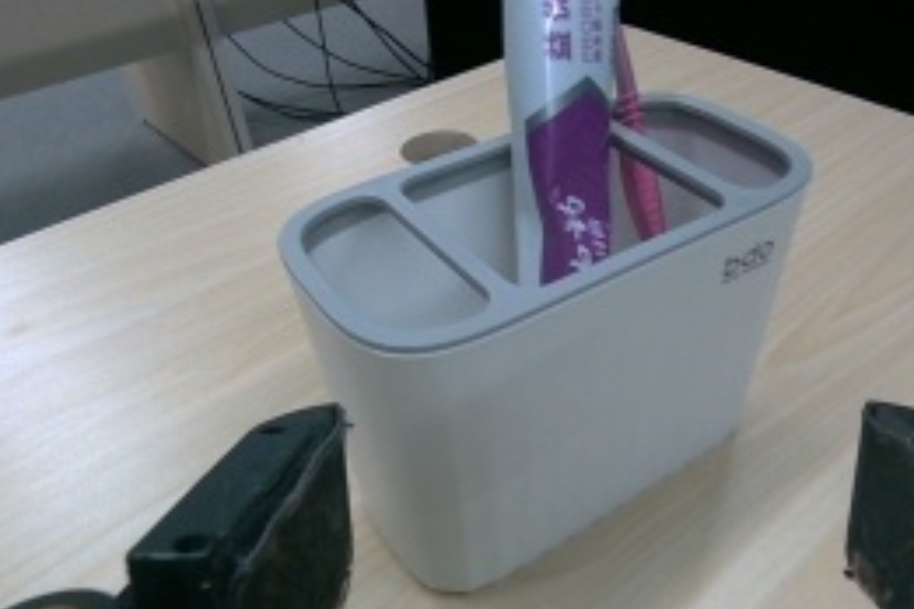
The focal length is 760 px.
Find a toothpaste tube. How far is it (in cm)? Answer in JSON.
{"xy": [572, 148], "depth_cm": 22.3}
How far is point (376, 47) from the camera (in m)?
2.089
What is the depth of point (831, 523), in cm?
27.2
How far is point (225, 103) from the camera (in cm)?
162.6
